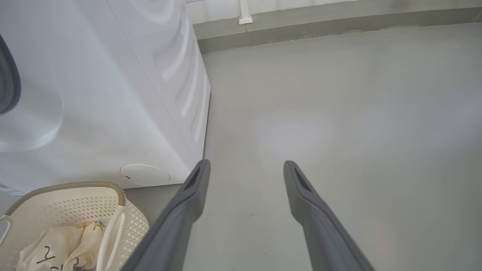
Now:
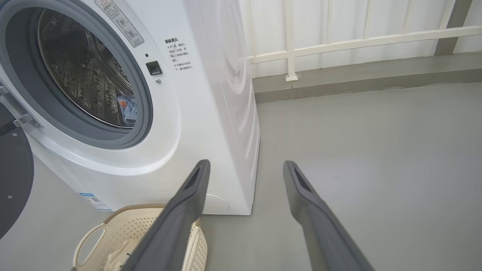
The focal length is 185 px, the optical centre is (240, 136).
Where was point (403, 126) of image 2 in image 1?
[361, 71]
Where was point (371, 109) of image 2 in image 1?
[329, 54]
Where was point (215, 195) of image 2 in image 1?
[148, 164]
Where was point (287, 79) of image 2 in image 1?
[240, 21]
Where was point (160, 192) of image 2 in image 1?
[75, 168]
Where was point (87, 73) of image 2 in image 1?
out of view
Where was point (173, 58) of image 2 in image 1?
out of view
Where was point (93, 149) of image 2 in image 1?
out of view
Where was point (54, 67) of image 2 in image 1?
out of view
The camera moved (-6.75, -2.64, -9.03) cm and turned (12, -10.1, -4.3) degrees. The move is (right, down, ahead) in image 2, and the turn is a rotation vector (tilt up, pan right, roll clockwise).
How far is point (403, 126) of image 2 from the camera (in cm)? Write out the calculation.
Same point in image 1: (361, 71)
Lens distortion: small
With the camera's turn undone = (361, 71) rotated by (-12, 10.1, 4.3) degrees = (410, 117)
Parallax in y = 117 - 126 = -9 px, too small to triangulate
Depth by eye ≈ 68.6 cm
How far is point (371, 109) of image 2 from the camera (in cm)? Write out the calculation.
Same point in image 1: (329, 54)
Lens distortion: small
With the camera's turn undone = (329, 54) rotated by (-12, 10.1, 4.3) degrees = (370, 99)
Parallax in y = 99 - 109 = -10 px
Pixels from centre = 99 - 136 = -37 px
Depth = (focal length × move down - pixels from centre × move ahead) / parallax = (185 × (-2.64) - (-37) × (-9.03)) / (-10) = (-488.4 - 334.11) / (-10) = -822.51 / (-10) = 82.3 cm
